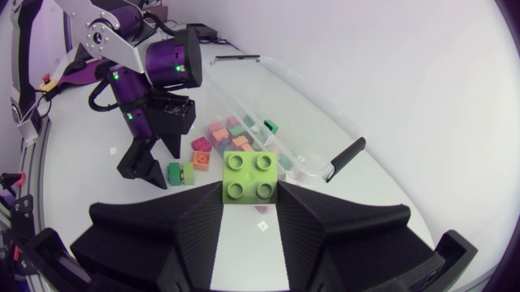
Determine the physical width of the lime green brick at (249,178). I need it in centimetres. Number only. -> 3.1
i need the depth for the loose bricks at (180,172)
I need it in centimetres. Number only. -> 32.4
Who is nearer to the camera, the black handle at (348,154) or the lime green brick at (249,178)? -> lime green brick
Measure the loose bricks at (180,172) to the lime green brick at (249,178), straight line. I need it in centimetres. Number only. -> 26.2
